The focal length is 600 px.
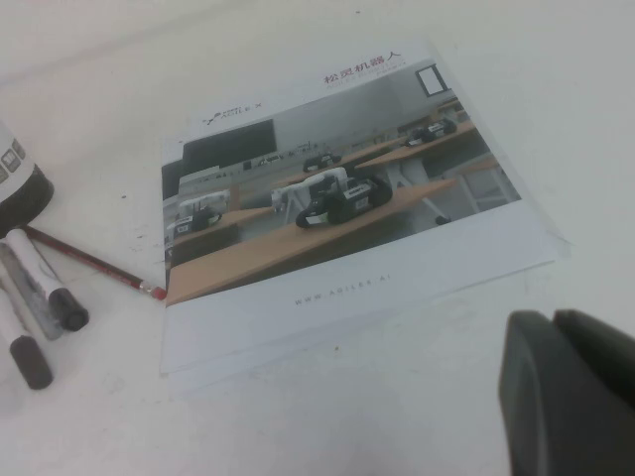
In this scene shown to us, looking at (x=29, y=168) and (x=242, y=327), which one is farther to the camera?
(x=29, y=168)

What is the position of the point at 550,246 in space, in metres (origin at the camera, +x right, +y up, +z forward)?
(0.121, -0.001, 0.305)

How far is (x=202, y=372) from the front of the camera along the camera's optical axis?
31.8 cm

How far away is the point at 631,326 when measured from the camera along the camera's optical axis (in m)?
0.259

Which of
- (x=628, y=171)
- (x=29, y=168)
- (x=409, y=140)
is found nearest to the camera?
(x=628, y=171)

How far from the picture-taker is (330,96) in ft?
1.616

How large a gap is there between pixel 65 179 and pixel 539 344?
0.512m

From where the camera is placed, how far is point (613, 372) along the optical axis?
0.090m

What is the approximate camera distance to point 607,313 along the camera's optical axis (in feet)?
0.877

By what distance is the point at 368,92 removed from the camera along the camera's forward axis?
47.6 centimetres

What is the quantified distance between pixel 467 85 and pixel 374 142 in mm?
83

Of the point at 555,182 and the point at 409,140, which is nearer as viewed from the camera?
the point at 555,182

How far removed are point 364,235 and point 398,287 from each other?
4.9 cm

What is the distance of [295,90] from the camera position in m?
0.521

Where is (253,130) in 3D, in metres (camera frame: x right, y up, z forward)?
(-0.046, 0.094, 0.492)

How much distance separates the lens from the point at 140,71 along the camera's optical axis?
2.207ft

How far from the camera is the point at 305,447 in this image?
0.880 ft

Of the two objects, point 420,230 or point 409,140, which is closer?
point 420,230

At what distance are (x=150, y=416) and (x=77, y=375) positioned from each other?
0.216 ft

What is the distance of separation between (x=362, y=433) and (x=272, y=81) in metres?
0.371

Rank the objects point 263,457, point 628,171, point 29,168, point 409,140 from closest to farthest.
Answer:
point 263,457 → point 628,171 → point 409,140 → point 29,168

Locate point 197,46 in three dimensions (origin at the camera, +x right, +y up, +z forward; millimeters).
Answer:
(-125, 223, 676)

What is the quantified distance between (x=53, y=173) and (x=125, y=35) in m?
0.295
